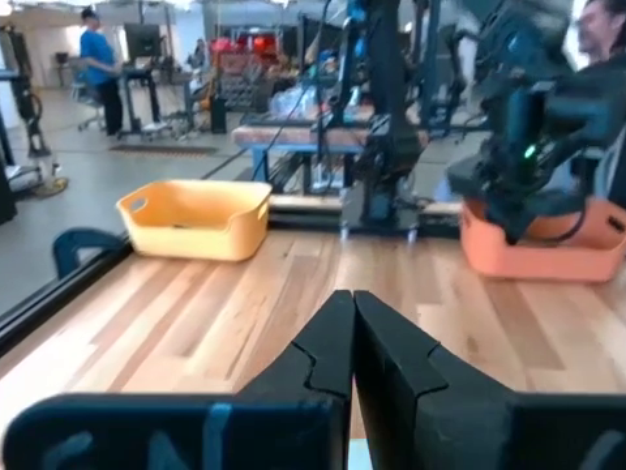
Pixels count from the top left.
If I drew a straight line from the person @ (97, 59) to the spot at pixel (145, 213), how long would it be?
4406 millimetres
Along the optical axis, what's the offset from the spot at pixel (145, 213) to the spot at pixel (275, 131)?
1065 millimetres
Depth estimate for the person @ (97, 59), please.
4231 millimetres
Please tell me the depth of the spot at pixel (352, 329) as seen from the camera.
82 millimetres
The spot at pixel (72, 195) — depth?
3609 millimetres
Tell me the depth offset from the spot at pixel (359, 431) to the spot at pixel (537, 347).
91 millimetres
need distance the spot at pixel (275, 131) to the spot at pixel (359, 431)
1510 millimetres
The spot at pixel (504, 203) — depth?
498 millimetres
